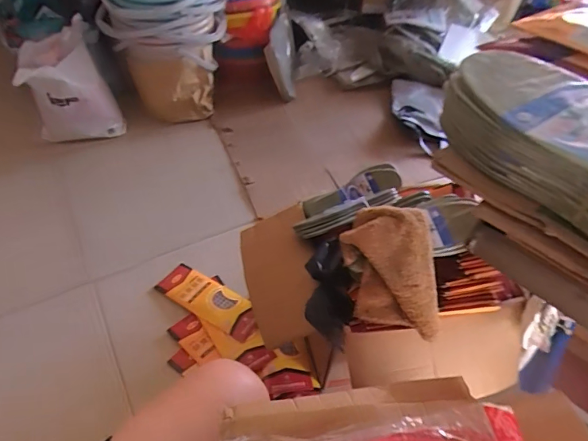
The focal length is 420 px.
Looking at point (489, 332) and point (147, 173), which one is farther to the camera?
point (147, 173)

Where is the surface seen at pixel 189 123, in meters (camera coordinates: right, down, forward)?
(-0.397, -0.367, 1.572)

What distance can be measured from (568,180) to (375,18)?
2074 millimetres

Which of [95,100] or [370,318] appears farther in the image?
[95,100]

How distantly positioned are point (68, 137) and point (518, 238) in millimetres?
1511

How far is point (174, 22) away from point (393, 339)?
1.06 m

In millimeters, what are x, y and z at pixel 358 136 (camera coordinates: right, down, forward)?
(241, -315, 1570)

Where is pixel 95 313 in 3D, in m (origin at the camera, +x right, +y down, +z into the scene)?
(-0.498, 0.234, 1.032)

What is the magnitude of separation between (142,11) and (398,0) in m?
1.21

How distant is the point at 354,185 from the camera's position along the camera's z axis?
2.955ft

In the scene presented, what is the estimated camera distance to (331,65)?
183.6 centimetres

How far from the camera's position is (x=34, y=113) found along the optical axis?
1.43 meters

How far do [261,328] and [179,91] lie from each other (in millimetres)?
944

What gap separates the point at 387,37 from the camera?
1743 millimetres

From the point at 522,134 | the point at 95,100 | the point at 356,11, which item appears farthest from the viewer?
the point at 356,11

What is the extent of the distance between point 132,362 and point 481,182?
3.005ft

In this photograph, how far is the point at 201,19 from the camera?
1279 millimetres

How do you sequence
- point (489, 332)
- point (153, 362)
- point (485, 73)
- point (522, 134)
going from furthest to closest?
point (153, 362), point (489, 332), point (485, 73), point (522, 134)

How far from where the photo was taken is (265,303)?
0.82 metres

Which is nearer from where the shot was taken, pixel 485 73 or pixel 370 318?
pixel 485 73

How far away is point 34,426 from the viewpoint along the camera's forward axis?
98.3cm

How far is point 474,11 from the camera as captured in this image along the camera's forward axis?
205.9cm

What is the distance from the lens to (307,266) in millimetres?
739
